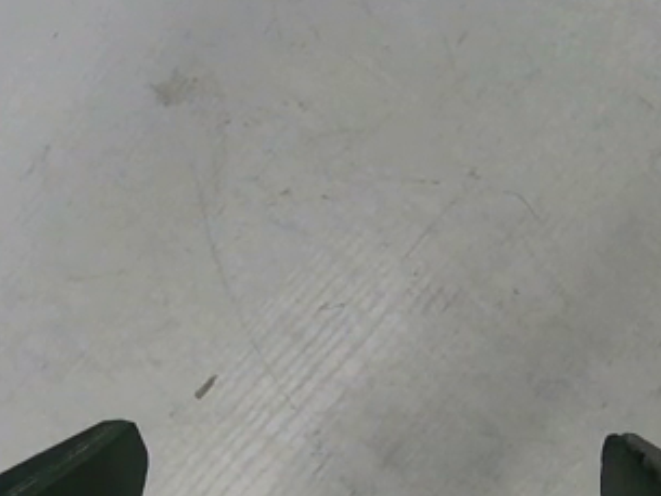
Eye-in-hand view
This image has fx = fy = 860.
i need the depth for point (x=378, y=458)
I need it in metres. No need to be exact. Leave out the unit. 0.35
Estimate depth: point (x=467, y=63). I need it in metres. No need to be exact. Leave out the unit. 0.38
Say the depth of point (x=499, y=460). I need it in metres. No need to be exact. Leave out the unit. 0.35
